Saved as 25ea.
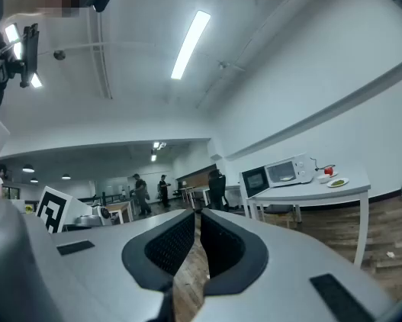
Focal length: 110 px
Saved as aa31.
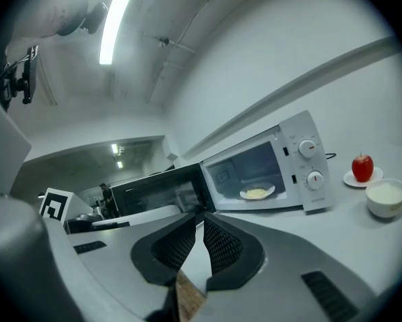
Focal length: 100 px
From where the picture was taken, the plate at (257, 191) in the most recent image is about 0.3 meters away.
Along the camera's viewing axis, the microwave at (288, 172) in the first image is 0.9 meters out.
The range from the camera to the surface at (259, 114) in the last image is 1.2 meters.
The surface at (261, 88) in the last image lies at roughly 1.0 meters from the camera.
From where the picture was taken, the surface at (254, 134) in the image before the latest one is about 2.2 meters away.
